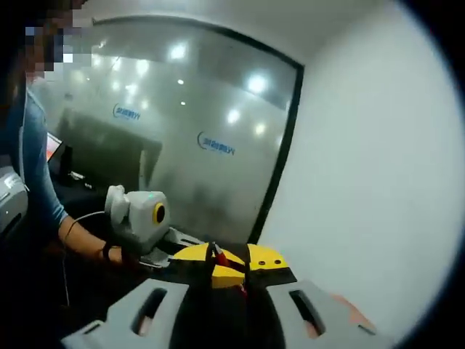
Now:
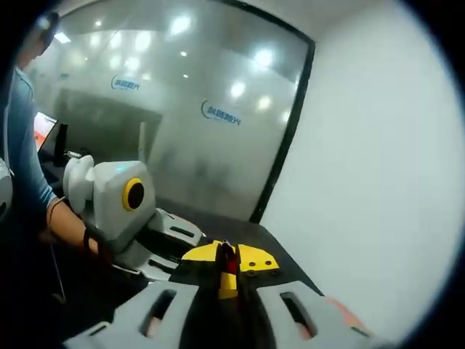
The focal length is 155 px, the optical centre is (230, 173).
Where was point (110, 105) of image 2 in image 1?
[112, 132]
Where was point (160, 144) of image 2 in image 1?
[160, 172]
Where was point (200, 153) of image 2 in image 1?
[197, 182]
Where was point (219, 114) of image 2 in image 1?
[214, 145]
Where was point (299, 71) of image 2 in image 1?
[289, 98]
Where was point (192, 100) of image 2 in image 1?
[189, 131]
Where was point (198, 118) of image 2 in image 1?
[195, 149]
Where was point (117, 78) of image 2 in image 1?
[118, 106]
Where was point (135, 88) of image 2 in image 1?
[136, 117]
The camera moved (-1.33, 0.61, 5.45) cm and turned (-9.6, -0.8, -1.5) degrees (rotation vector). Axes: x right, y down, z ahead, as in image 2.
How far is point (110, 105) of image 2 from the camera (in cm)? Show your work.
In image 1: (112, 132)
Lens distortion: too large to triangulate
Depth ≈ 67.5 cm
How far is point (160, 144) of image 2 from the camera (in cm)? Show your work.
In image 1: (160, 172)
Lens distortion: too large to triangulate
Depth ≈ 81.2 cm
